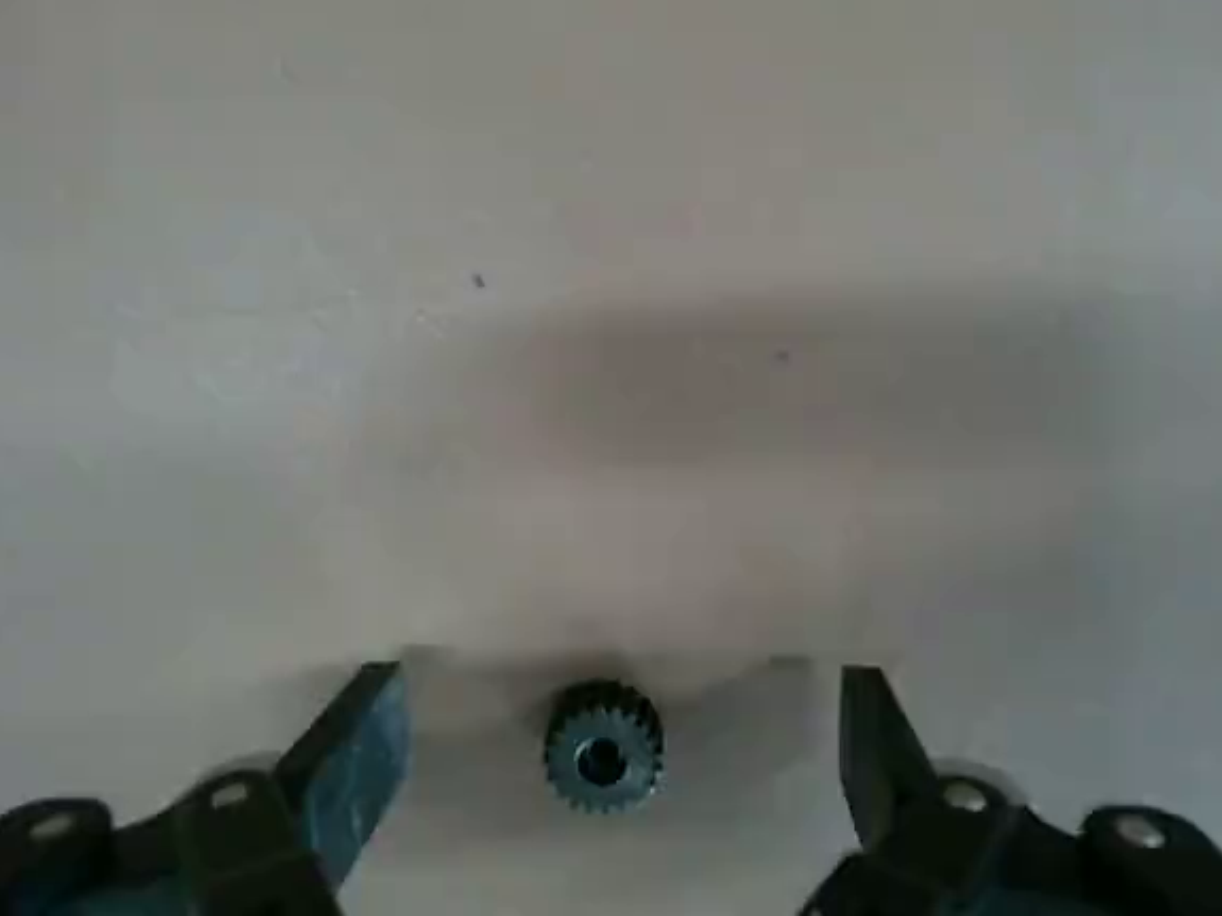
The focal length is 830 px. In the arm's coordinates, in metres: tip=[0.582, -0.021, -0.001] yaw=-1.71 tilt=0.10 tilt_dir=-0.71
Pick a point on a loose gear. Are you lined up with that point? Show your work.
Loose gear: pixel (602, 747)
Spot straight below the gripper: (627, 685)
Offset right in the image ≈ -0.005 m
Offset up in the image ≈ -0.010 m
Image right, in the arm's axes = (cos(yaw), sin(yaw)) = (cos(-1.71), sin(-1.71)) = (-0.139, -0.990)
Image up, in the arm's axes = (-sin(yaw), cos(yaw)) = (0.990, -0.139)
Move = offset right · image right + offset up · image up = -0.005 · (-0.139, -0.990) + (-0.010) · (0.990, -0.139) = (-0.009, 0.006) m
Target = tip + move = (0.582, -0.021) + (-0.009, 0.006) = (0.573, -0.015) m
Distance to move = √((-0.009)² + 0.006²) = 0.011 m
Lined up (within 0.02 m)? 0.011 < 0.02, so yes
